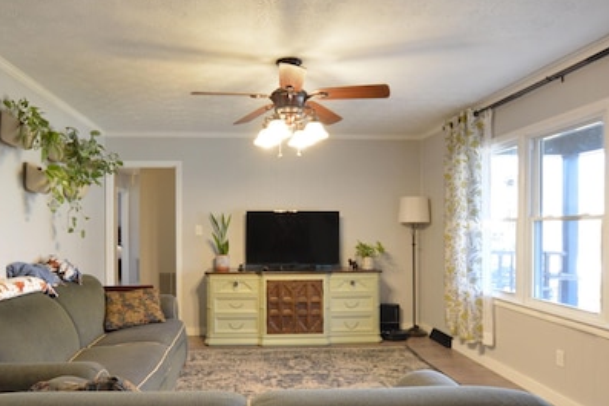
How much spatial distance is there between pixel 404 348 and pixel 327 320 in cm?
84

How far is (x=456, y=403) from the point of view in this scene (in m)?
1.02

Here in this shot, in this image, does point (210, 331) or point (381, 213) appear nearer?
point (210, 331)

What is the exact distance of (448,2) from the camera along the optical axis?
2.29 metres

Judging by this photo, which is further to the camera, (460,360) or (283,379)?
(460,360)

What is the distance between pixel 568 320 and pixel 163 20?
10.4 ft

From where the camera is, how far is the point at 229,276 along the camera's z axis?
15.1ft

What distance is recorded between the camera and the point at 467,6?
2.35 meters

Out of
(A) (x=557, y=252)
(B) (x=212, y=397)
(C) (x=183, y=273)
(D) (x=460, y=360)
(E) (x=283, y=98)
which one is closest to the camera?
(B) (x=212, y=397)

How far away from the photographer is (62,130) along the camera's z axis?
3.82m

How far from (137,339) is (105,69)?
1.89m

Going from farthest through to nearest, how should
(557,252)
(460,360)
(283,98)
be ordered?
(460,360), (557,252), (283,98)

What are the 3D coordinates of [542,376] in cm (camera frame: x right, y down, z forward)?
(174, 129, 330)

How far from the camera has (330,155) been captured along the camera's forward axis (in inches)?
209

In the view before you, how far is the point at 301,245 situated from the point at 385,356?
1.51 meters

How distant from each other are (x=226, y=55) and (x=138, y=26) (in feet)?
1.92

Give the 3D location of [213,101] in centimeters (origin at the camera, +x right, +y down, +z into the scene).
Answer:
(-81, -88, 385)

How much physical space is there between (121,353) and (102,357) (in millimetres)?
115

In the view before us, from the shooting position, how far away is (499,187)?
13.6 ft

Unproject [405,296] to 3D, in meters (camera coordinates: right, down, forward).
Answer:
(1.22, 1.16, 5.38)

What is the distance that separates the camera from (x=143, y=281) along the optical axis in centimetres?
617

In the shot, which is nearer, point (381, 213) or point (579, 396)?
point (579, 396)

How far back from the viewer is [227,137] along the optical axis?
512 centimetres
